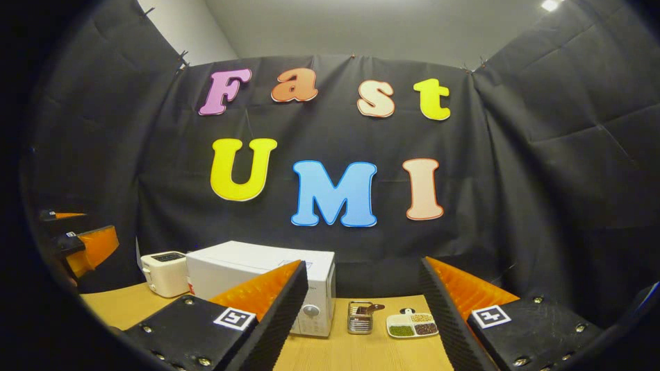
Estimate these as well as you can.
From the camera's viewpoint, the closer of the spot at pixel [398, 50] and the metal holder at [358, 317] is the metal holder at [358, 317].
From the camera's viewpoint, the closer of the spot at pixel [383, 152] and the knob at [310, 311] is the knob at [310, 311].
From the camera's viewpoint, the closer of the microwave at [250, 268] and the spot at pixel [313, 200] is the microwave at [250, 268].
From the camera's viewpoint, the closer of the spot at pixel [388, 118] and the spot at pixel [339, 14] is the spot at pixel [388, 118].
